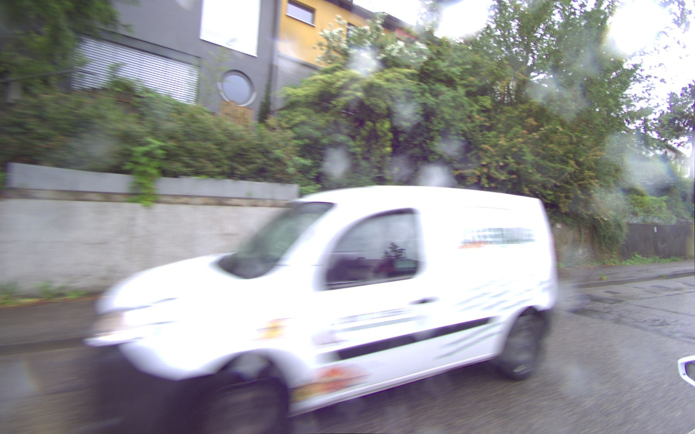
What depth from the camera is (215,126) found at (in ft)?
27.8

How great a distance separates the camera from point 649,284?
30.4 feet

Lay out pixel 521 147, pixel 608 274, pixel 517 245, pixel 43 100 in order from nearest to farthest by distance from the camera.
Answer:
pixel 517 245 → pixel 43 100 → pixel 521 147 → pixel 608 274

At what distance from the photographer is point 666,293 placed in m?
7.94

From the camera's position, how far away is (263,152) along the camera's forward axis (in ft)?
25.2

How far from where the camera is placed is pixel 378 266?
2606mm

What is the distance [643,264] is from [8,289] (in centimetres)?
1681

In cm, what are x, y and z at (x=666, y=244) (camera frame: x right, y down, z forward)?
(1422, 106, 1600)

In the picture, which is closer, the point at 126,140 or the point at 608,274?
the point at 126,140

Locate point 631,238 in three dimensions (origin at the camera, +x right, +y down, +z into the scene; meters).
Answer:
(11.43, 0.74, 14.48)

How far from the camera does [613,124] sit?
38.1 feet

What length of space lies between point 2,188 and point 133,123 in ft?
6.88

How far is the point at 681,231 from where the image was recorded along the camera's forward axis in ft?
55.5

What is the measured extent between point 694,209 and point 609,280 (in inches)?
648

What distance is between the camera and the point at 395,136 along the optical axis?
973 centimetres

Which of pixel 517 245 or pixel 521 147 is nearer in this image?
pixel 517 245

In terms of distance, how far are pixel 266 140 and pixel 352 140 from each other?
2251 mm

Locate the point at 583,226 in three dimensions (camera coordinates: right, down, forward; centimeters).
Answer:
(842, 25, 1285)

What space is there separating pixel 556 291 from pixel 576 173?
29.8 feet

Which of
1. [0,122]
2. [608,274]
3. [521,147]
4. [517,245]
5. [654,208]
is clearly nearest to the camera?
[517,245]

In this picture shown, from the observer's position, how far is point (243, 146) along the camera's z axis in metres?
7.32

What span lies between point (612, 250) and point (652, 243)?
3.45 metres
